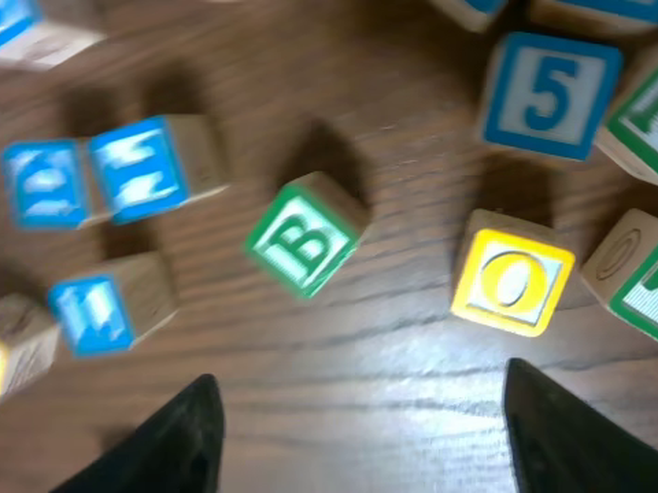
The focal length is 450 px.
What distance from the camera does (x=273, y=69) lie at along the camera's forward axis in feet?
0.54

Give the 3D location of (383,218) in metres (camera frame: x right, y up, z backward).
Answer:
(0.021, 0.011, -0.170)

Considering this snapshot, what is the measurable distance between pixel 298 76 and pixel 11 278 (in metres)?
0.18

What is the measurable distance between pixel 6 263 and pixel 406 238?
19.6cm

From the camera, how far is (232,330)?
201 mm

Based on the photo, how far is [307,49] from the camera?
160mm

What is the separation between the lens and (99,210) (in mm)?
173

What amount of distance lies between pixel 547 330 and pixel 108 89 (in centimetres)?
19.9

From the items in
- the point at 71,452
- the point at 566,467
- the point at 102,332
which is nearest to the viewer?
the point at 566,467

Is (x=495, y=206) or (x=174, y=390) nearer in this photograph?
(x=495, y=206)

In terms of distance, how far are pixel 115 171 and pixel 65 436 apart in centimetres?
17.2

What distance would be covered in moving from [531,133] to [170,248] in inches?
5.93

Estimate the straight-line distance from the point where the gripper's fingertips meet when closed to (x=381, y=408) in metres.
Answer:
0.11

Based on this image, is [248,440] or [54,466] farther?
[54,466]

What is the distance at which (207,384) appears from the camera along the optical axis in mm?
91

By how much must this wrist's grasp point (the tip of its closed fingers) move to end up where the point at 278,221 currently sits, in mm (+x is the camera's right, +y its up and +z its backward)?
(-21, 43, -53)

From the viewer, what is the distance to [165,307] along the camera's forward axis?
199mm

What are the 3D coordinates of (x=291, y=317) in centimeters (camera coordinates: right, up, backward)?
(-1.6, -3.0, -19.2)

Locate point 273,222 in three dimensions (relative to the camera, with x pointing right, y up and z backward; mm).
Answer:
(-18, 8, -149)

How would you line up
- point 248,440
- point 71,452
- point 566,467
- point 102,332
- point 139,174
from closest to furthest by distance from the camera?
point 566,467, point 139,174, point 102,332, point 248,440, point 71,452

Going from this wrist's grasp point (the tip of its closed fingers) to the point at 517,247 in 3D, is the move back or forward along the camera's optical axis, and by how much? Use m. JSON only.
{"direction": "forward", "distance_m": 0.035}

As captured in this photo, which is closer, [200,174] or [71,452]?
[200,174]

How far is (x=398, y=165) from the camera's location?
0.16 meters

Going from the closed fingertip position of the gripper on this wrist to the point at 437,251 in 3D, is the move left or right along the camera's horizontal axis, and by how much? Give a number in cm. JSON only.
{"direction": "right", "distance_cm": 3.7}

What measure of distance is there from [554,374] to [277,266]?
11.5cm

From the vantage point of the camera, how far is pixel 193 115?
0.583 ft

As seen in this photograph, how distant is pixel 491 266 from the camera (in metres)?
0.13
